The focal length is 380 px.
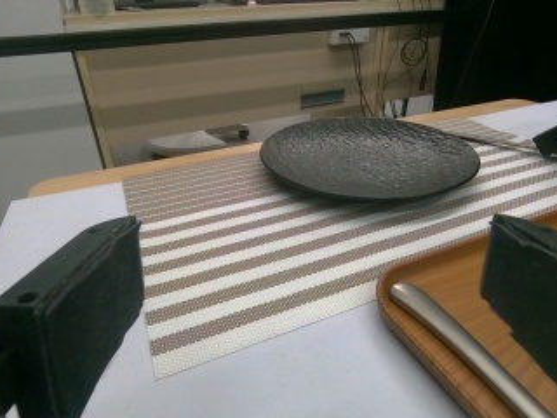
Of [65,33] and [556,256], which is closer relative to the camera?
[556,256]

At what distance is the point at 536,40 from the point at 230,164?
1.262 meters

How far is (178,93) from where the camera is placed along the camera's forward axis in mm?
1335

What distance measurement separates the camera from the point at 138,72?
1250 millimetres

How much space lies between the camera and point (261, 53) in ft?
4.564

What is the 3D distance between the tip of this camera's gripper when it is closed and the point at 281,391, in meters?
0.099

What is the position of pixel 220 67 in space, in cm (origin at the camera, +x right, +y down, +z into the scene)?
(-21.2, -51.4, 135.6)

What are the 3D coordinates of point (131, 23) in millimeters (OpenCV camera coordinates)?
(-461, -580, 1157)

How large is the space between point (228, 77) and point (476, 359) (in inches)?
53.37

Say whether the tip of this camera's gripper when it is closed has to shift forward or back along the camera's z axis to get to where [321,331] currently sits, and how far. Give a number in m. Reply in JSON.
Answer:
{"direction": "forward", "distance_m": 0.091}

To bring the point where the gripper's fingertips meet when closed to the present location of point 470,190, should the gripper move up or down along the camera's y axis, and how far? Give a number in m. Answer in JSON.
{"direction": "up", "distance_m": 0.023}

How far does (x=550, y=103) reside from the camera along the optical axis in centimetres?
58.5

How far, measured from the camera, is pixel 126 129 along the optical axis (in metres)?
1.317

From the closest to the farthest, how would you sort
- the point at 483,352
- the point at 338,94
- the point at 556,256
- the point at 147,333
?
the point at 556,256 < the point at 483,352 < the point at 147,333 < the point at 338,94

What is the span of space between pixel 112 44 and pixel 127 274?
1023 mm

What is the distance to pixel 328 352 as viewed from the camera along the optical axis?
0.192 meters

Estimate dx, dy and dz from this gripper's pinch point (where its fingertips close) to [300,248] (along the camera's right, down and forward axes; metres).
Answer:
(0.007, 0.022, 0.157)

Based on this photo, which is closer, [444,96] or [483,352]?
[483,352]

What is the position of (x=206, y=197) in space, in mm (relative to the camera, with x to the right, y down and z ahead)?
(-66, -10, 341)

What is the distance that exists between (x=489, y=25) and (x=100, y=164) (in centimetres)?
144.7

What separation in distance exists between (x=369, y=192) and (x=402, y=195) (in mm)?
27

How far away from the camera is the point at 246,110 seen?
1474mm

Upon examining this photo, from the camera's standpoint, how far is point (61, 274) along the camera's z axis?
6.6cm

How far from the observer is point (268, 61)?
1418 millimetres

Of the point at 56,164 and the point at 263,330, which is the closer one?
the point at 263,330

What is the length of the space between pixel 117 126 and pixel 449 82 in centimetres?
123.8

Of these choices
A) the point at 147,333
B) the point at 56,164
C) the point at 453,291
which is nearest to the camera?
the point at 147,333
